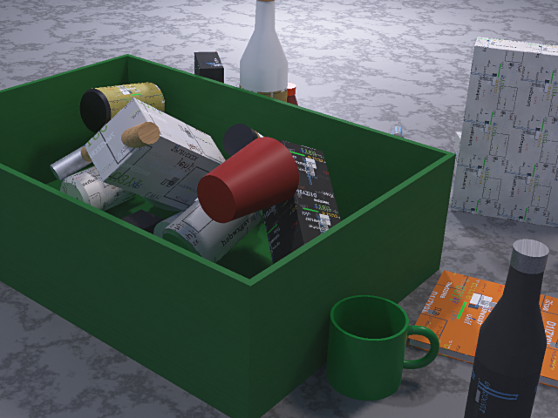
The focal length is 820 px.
In three-dimensional space, how far apart are the cup at (249, 181) and the mug at (371, 358)?
23.7 centimeters.
camera to the box at (155, 163) distance pls
99.1 centimeters.
What is the distance between the camera and the point at (67, 198)?
88.8 centimeters.
Give me the direct distance from the box at (155, 163) to the bottle at (511, 341).
47.7 centimeters.
